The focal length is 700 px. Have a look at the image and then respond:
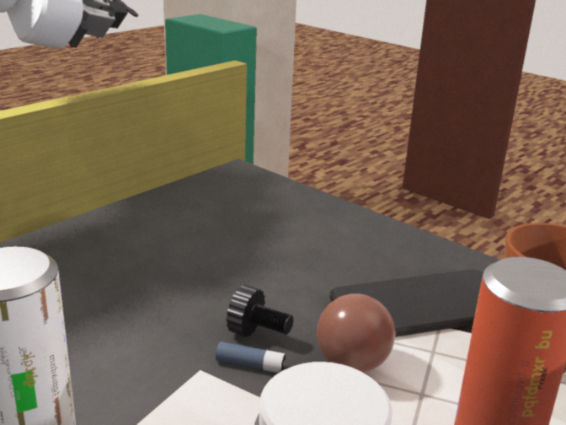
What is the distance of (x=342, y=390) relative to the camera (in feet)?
1.138

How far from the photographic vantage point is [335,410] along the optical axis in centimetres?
33.4

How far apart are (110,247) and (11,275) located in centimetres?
30.4

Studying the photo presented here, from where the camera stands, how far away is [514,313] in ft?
1.197

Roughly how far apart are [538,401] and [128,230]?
1.448ft

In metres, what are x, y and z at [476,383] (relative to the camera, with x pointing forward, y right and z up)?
(0.398, 0.110, -0.097)

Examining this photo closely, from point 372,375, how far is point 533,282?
171 millimetres

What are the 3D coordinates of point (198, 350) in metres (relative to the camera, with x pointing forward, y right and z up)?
(0.532, -0.064, -0.105)

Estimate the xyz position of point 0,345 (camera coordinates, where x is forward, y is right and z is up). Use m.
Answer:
(0.363, -0.146, -0.069)

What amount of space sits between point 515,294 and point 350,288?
0.799ft

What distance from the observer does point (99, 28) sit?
1.857ft

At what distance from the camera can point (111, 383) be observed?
0.494 m

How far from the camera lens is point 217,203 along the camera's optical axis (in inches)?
30.17

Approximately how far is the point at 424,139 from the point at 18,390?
2.545 metres

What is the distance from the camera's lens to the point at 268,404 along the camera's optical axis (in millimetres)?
335

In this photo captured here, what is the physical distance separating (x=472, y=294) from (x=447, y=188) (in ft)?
7.388

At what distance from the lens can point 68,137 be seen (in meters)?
0.688

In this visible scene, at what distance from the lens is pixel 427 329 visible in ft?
1.826
